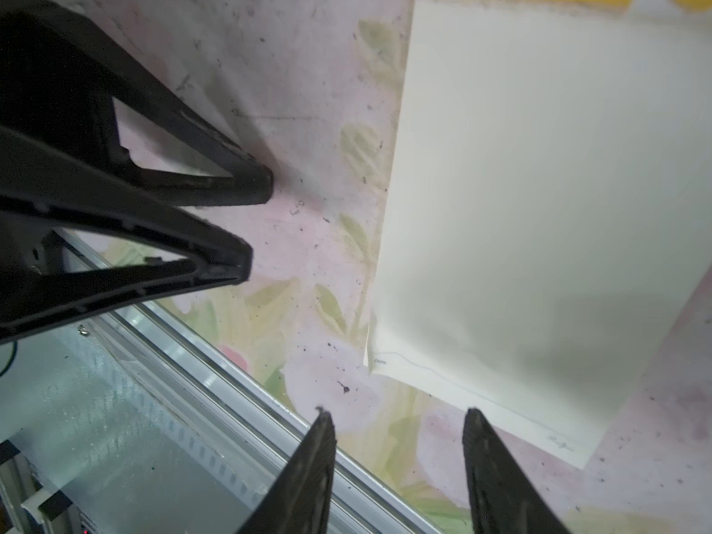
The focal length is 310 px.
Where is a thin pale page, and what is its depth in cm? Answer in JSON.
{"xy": [595, 139], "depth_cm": 8.8}
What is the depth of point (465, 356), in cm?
12.9
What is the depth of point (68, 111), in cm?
10.6
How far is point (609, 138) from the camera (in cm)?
8.6
